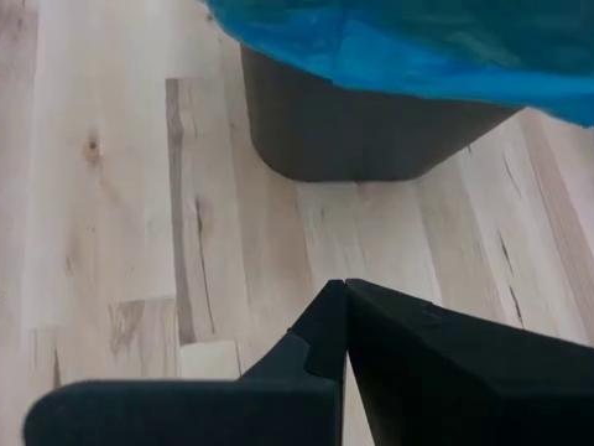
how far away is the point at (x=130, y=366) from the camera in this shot 238 millimetres
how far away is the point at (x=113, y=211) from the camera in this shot 268 millimetres
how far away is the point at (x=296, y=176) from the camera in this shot 284 millimetres
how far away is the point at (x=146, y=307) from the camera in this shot 250 millimetres
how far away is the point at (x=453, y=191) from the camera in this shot 305 millimetres
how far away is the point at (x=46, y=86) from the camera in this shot 294 millimetres
